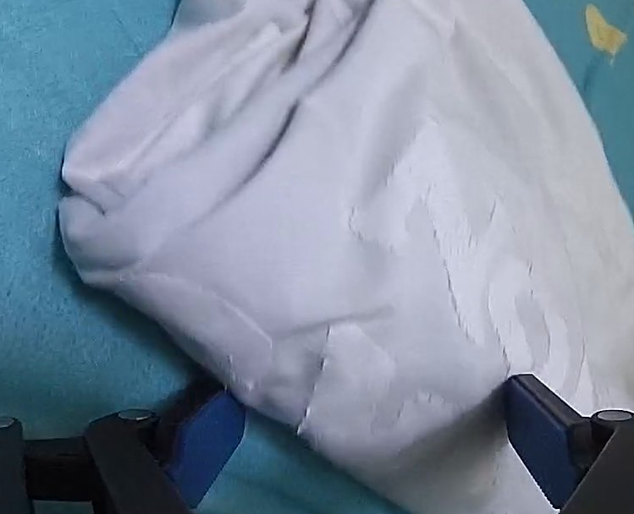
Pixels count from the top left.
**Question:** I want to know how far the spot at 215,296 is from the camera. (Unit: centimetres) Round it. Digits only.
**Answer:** 13

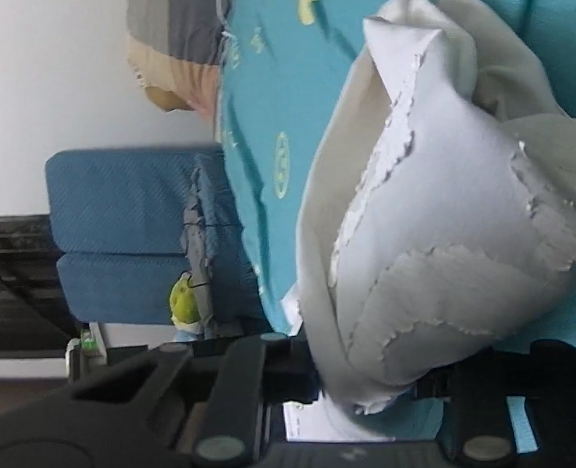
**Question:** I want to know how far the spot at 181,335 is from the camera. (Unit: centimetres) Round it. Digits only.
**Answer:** 146

